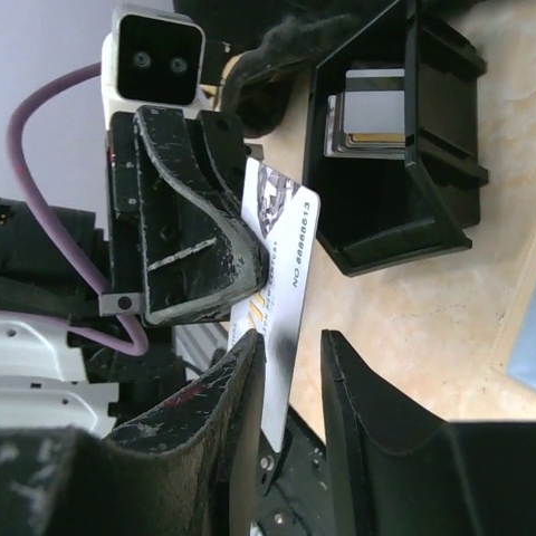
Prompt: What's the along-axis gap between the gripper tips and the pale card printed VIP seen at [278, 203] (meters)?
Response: 0.029 m

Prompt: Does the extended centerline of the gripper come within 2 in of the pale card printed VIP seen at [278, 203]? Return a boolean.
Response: True

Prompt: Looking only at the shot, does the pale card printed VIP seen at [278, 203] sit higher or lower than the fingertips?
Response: Higher

